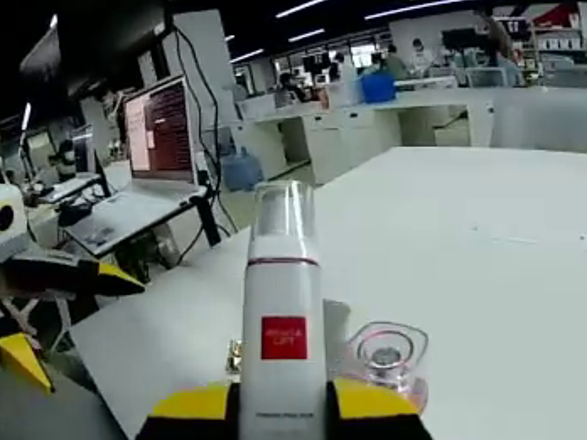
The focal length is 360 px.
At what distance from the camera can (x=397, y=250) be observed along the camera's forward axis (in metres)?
0.56

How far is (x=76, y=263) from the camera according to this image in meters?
0.28

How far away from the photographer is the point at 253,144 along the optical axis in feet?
12.09

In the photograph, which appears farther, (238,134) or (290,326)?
(238,134)

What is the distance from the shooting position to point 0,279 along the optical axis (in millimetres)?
225

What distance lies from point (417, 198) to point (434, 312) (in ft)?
1.29

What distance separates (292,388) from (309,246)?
5.4 cm

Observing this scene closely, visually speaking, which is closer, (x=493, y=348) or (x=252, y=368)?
(x=252, y=368)

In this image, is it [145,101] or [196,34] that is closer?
[145,101]

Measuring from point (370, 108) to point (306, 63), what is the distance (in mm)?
2814

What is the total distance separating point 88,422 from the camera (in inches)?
12.38

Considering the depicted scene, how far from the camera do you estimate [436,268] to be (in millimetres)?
484

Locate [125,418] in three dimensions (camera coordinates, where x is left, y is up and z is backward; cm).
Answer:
(19.2, -23.0, -33.0)

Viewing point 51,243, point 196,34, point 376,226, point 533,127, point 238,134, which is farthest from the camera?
point 196,34

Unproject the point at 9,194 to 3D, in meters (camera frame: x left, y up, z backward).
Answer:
(0.231, 0.021, -0.221)

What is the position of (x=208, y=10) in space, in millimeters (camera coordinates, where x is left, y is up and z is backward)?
(1165, 2915, -4229)

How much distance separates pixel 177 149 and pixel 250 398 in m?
0.66

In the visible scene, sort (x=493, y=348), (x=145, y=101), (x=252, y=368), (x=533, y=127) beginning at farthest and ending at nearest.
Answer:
(x=533, y=127)
(x=145, y=101)
(x=493, y=348)
(x=252, y=368)

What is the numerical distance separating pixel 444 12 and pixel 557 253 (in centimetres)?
555.0

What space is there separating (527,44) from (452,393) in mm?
4699

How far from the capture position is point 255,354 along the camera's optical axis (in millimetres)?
105

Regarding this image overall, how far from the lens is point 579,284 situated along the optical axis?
0.35m

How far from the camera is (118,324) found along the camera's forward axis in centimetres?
53.1
